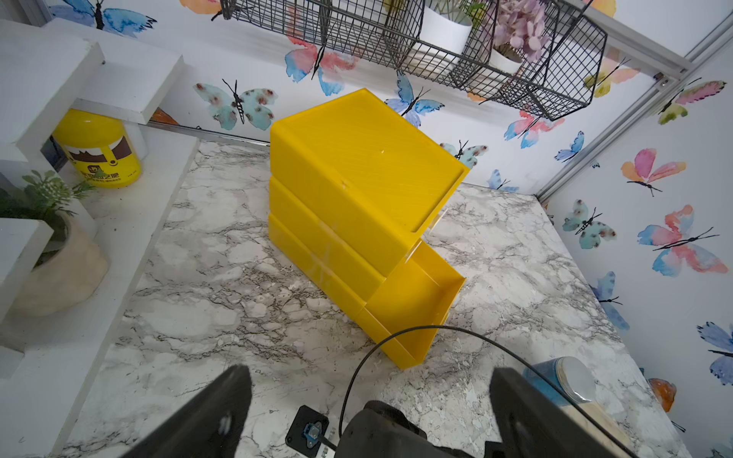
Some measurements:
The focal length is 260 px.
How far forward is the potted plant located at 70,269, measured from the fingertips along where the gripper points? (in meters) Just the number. 0.18
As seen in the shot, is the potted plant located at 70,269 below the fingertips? no
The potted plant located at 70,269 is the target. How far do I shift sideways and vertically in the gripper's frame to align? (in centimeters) left: 33, down: 7
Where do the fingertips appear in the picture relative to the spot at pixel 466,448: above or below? above
